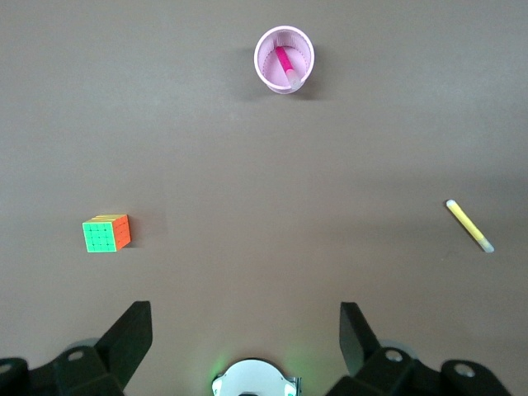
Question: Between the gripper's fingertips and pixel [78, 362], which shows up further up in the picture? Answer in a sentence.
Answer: The gripper's fingertips are further up in the picture.

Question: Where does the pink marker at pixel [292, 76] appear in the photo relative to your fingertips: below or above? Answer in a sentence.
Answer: The pink marker at pixel [292, 76] appears above the fingertips in the photo.

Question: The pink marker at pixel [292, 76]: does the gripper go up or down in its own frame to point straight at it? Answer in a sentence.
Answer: In gripper coordinates, pointing straight at the pink marker at pixel [292, 76] requires the gripper to move up.

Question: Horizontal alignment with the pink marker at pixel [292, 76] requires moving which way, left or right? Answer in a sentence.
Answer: With the gripper as reference, the pink marker at pixel [292, 76] sits to the right.

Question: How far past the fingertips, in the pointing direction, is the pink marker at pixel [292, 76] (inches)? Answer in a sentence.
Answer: The fingertips would come level with the pink marker at pixel [292, 76] after a forward move of 13 inches.

